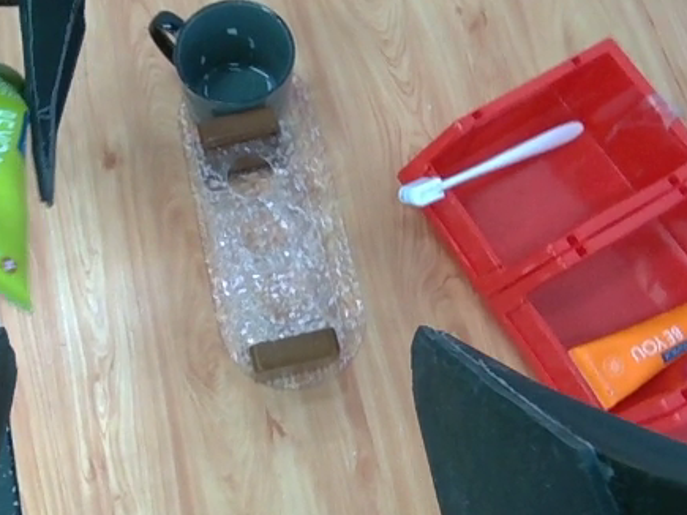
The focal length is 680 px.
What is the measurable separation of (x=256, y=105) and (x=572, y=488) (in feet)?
1.45

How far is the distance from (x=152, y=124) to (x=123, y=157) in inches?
1.54

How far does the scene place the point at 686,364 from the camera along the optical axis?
0.54m

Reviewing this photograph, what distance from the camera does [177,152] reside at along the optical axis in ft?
1.88

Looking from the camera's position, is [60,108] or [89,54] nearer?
[60,108]

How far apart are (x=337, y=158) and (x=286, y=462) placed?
9.98 inches

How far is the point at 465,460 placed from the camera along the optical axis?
0.12 metres

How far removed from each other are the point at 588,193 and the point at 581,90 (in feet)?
0.28

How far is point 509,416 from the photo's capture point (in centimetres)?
10.5

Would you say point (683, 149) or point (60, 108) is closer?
point (60, 108)

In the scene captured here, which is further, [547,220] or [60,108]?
[547,220]

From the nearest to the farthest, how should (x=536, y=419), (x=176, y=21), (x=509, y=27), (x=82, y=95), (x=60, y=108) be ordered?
(x=536, y=419) → (x=60, y=108) → (x=176, y=21) → (x=82, y=95) → (x=509, y=27)

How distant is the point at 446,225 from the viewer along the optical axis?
54.7cm

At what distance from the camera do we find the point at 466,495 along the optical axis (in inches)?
4.82

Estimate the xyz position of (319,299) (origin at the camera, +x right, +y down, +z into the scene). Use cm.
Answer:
(-2.1, 3.4, 54.9)

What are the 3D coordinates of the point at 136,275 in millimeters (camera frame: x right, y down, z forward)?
(-170, 15, 538)

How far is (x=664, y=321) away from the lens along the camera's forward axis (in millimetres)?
542

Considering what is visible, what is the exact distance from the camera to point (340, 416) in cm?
53.0

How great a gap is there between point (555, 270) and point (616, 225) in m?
0.06

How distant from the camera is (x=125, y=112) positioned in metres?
0.58

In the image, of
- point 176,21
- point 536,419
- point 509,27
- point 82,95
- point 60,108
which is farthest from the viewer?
point 509,27

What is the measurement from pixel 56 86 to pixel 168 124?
0.38 metres

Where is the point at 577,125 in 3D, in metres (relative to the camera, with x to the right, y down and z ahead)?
(0.189, -0.109, 0.609)
